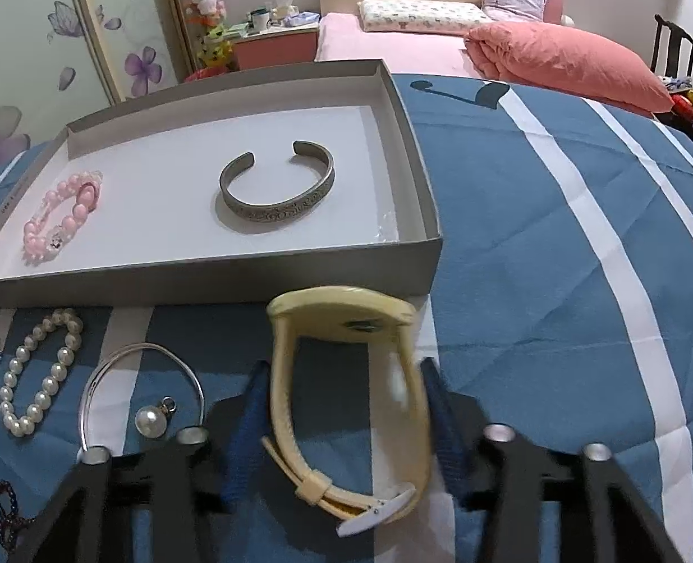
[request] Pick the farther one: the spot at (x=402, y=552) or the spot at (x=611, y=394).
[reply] spot at (x=611, y=394)
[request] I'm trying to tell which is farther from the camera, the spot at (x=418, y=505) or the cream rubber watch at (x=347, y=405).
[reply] cream rubber watch at (x=347, y=405)
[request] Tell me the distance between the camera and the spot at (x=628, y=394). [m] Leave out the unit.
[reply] 0.111
